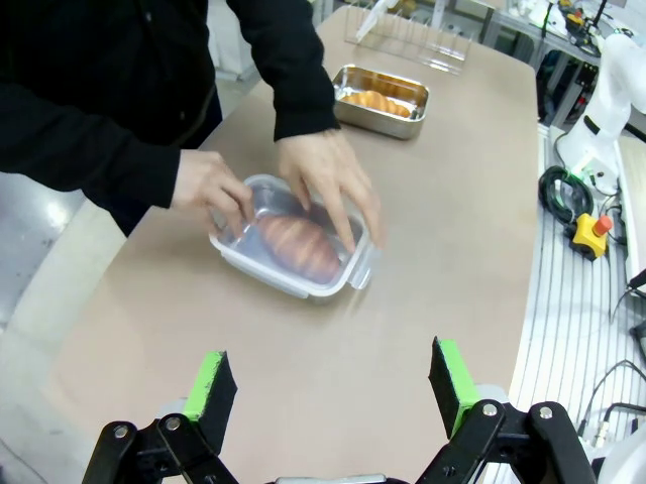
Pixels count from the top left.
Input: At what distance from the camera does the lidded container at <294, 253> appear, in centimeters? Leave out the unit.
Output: 46.3
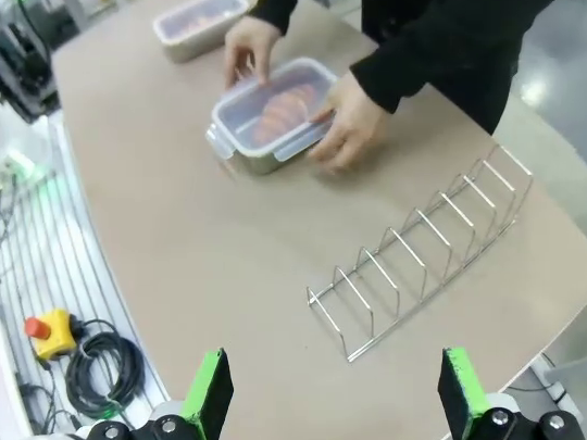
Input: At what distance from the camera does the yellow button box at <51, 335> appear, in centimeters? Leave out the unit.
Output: 59.8
